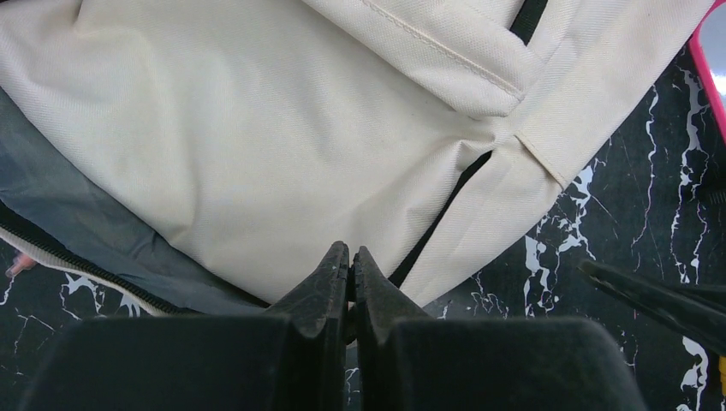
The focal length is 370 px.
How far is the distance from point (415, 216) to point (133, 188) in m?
0.149

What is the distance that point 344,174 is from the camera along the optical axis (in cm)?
19.8

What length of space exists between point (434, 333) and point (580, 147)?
0.693 ft

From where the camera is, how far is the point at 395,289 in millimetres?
96

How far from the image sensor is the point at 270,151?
201 millimetres

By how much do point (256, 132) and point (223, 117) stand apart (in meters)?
0.021

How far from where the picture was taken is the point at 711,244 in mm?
300

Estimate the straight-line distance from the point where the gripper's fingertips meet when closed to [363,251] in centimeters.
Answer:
1.5

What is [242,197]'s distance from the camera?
0.203m

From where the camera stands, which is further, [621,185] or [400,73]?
[621,185]

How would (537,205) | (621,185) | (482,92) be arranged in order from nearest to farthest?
1. (482,92)
2. (537,205)
3. (621,185)

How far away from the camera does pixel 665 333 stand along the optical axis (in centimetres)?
30.2

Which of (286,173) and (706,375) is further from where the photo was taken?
(706,375)

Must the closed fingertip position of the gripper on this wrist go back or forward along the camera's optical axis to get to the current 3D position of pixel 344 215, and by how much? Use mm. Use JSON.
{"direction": "forward", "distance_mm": 48}

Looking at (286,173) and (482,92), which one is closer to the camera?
(482,92)

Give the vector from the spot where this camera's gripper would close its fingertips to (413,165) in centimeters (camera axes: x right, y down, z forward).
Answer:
(3.2, -4.0, 4.4)

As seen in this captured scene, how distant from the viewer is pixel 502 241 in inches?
7.51

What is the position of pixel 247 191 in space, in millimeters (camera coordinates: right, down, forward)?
(-59, -10, 203)

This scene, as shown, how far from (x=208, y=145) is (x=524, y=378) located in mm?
208

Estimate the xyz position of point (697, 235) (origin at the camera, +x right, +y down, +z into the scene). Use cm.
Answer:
(27.8, 2.2, 29.8)

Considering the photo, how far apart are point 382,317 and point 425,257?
10.6cm

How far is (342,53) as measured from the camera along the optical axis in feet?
0.620

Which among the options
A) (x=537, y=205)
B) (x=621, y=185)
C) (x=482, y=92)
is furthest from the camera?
(x=621, y=185)

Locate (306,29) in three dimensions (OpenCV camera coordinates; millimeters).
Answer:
(-25, -92, 189)

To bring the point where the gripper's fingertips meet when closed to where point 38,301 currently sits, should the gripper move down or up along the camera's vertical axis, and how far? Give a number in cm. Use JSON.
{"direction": "down", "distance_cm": 4.6}

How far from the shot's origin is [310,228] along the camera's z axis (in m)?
0.200

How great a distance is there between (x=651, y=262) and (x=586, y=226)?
0.065 metres
